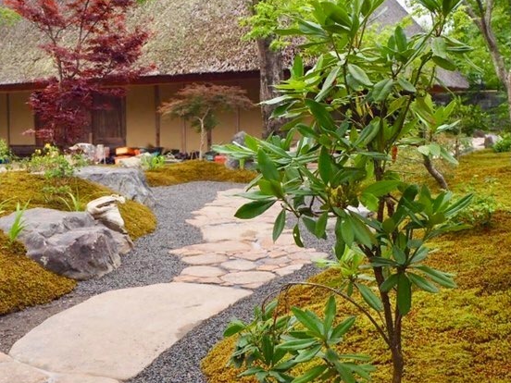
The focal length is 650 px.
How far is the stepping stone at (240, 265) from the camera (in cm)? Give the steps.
Endpoints: (219, 265), (255, 265)
Physical size ~ 29.4 cm
Size in the image = 255 - 219 = 36 px
Depth = focal length * physical size / size in the image = 650 * 29.4 / 36 = 530.8 cm
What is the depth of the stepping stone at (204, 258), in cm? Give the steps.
Endpoints: (180, 260), (228, 257)
Physical size ~ 41.0 cm
Size in the image = sqrt((228 - 180)**2 + (260 - 257)**2) = 48 px
Depth = focal length * physical size / size in the image = 650 * 41.0 / 48 = 555.2 cm
